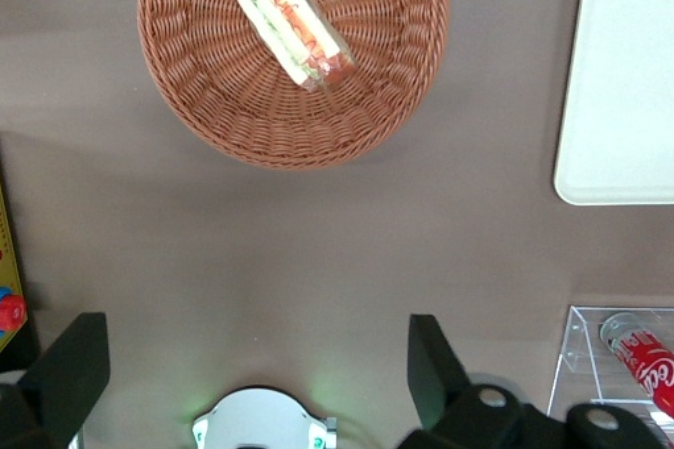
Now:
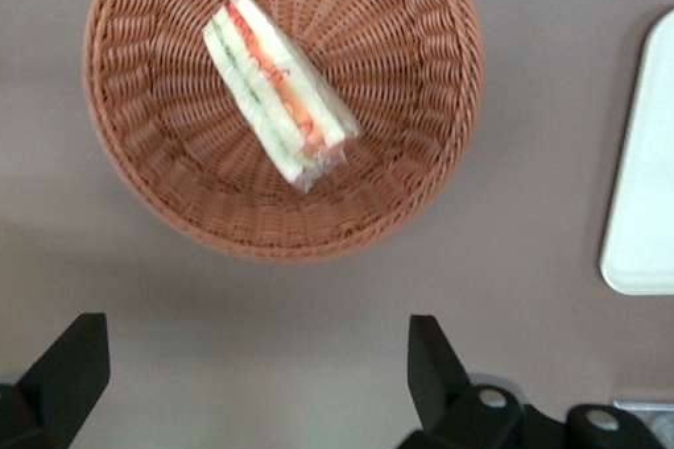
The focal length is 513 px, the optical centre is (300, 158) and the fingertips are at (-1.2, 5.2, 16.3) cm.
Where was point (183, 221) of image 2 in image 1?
[213, 135]
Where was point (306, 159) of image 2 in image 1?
[311, 67]
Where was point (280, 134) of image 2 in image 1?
[291, 51]
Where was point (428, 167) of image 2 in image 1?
[407, 90]
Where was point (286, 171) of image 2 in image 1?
[295, 78]
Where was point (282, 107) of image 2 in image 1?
[292, 31]
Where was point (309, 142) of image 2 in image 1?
[313, 55]
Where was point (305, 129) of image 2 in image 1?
[310, 46]
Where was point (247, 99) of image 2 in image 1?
[265, 28]
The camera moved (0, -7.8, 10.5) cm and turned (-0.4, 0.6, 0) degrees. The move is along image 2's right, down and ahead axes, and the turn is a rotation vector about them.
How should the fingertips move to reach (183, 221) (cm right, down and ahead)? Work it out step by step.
Match in image 1: (213, 135)
Lens distortion: small
Corrected for the turn = (213, 135) rotated by (0.4, -0.6, 0) degrees = (207, 131)
Disparity in y = 131 - 221 = -90 px
Pixels from centre = 131 - 158 = -27 px
Depth = (focal length * move down - pixels from centre * move ahead) / disparity = (513 * (-7.8) - (-27) * 10.5) / (-90) = (-4001.4 - (-283.5)) / (-90) = -3717.9 / (-90) = 41.3 cm
Right of the camera = (x - centre x) * depth / focal length = (183 - 300) * 41.3 / 513 = -9.4 cm
Down from the camera = (y - centre y) * depth / focal length = (221 - 158) * 41.3 / 513 = 5.1 cm
From the fingertips = (right, down, depth) - fingertips = (-9.4, 5.1, 41.3) - (-1.2, 5.2, 16.3) = (-8.2, -0.1, 25.0) cm
Is that point where the fingertips would close? no
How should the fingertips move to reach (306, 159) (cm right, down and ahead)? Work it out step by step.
Match in image 1: (311, 67)
Lens distortion: small
Corrected for the turn = (311, 67) rotated by (0.4, -0.6, 0) degrees = (306, 63)
Disparity in y = 63 - 159 = -96 px
Pixels from centre = 63 - 158 = -95 px
Depth = (focal length * move down - pixels from centre * move ahead) / disparity = (513 * (-7.8) - (-95) * 10.5) / (-96) = (-4001.4 - (-997.5)) / (-96) = -3003.9 / (-96) = 31.3 cm
Right of the camera = (x - centre x) * depth / focal length = (306 - 300) * 31.3 / 513 = 0.4 cm
Down from the camera = (y - centre y) * depth / focal length = (159 - 158) * 31.3 / 513 = 0.1 cm
From the fingertips = (right, down, depth) - fingertips = (0.4, 0.1, 31.3) - (-1.2, 5.2, 16.3) = (1.6, -5.1, 15.0) cm
Is that point where the fingertips would close? no
